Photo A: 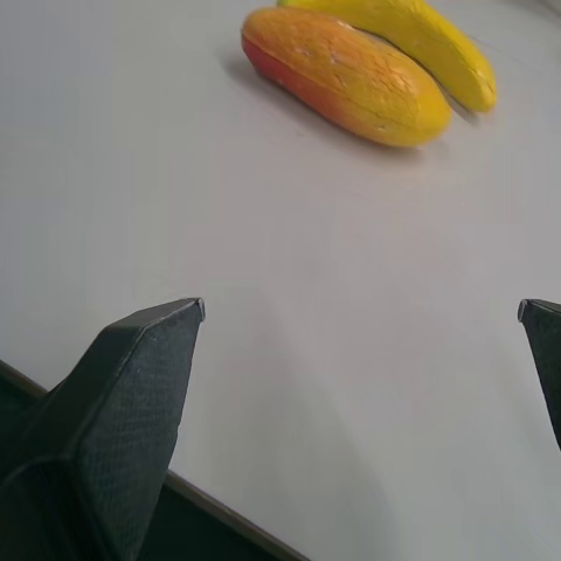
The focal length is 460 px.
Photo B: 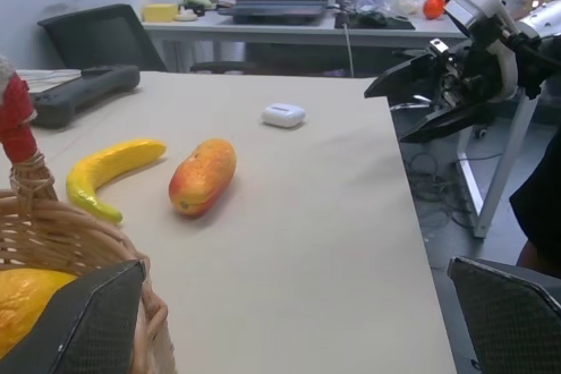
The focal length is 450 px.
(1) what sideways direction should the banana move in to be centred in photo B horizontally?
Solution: right
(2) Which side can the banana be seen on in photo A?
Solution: right
